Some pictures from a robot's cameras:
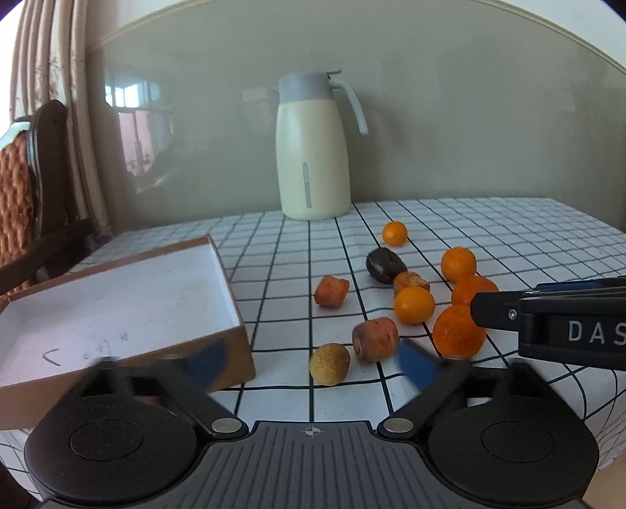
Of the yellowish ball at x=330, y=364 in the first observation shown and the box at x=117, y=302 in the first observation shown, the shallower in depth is the yellowish ball.
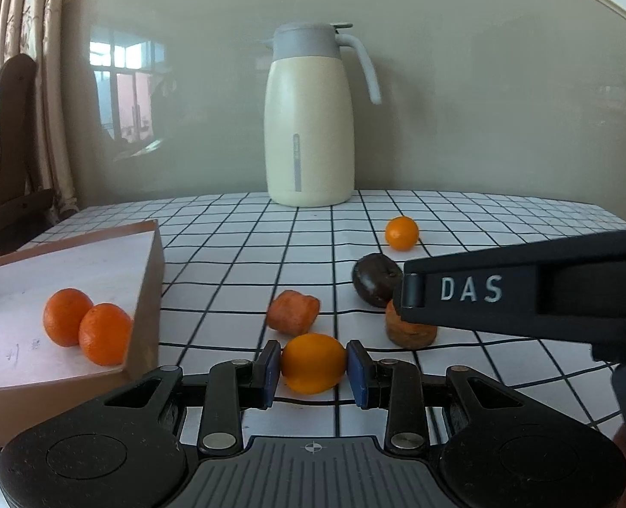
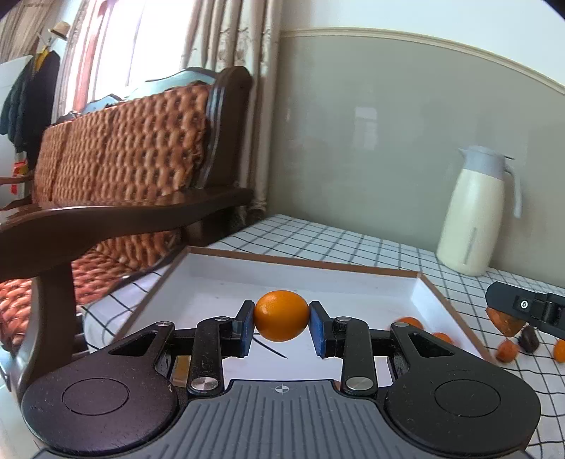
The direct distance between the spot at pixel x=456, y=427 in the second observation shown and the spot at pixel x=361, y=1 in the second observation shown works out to 24.6 inches.
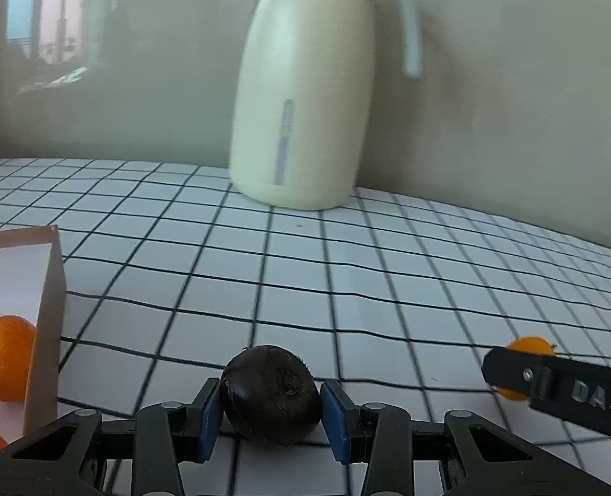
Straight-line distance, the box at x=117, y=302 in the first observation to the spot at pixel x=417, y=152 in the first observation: 25.1 inches.
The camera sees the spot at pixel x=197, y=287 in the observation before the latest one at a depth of 13.0 inches.
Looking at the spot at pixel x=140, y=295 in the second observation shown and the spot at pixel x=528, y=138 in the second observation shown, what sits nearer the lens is the spot at pixel x=140, y=295 in the second observation shown.
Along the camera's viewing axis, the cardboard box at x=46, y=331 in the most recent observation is 5.6 inches out.
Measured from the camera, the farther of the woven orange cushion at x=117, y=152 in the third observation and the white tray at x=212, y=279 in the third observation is the woven orange cushion.
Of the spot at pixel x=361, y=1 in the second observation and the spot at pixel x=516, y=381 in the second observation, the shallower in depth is the spot at pixel x=516, y=381 in the second observation.
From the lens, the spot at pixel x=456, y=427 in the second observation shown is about 2.8 inches away.
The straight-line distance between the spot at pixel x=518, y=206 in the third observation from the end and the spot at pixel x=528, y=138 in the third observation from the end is 7.2 inches.
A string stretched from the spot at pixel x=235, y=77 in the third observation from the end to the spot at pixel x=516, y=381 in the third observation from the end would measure 23.3 inches.
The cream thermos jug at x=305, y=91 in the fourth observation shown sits 12.8 inches from the camera.
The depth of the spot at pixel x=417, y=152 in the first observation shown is 23.4 inches.
